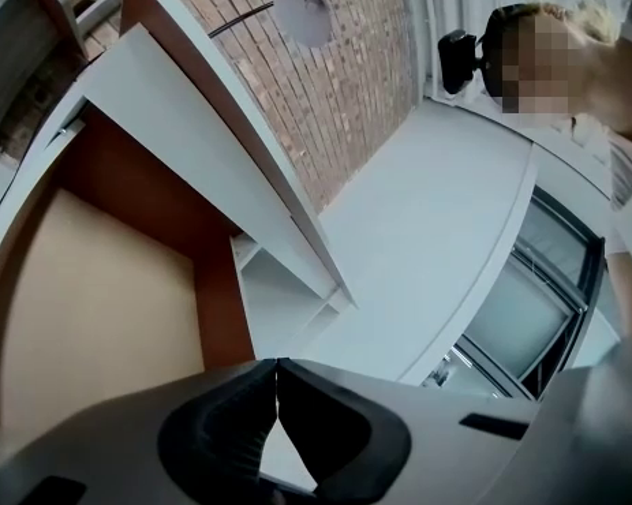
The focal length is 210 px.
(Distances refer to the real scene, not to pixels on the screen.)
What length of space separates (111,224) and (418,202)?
150.1cm

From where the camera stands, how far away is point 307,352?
1110mm

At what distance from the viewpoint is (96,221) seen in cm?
18.4

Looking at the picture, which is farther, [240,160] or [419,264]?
[419,264]

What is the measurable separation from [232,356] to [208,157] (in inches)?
10.38

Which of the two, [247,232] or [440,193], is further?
[440,193]

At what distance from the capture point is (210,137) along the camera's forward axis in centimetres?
19.0

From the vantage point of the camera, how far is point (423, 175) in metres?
1.390

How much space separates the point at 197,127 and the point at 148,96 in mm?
59

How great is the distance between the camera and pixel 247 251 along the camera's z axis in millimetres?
332

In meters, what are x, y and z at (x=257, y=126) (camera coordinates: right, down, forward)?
(-0.049, -0.116, 0.166)

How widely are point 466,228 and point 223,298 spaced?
1409mm

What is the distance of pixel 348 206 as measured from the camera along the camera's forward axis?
1.444 meters

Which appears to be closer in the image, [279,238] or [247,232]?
[247,232]

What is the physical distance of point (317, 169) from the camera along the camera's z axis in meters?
1.198

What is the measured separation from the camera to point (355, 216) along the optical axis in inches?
55.03

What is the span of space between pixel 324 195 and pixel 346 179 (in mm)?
235

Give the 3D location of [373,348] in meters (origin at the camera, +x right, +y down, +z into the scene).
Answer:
(0.317, 0.506, 1.050)

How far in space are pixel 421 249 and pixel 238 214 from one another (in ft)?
3.884

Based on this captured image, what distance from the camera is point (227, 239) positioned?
0.340 metres

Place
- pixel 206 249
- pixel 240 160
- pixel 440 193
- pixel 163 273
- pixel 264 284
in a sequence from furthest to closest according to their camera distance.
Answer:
pixel 440 193
pixel 264 284
pixel 206 249
pixel 163 273
pixel 240 160

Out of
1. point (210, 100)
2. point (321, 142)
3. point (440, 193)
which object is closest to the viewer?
point (210, 100)

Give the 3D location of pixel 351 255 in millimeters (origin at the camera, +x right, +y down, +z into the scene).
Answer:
(220, 21, 1293)
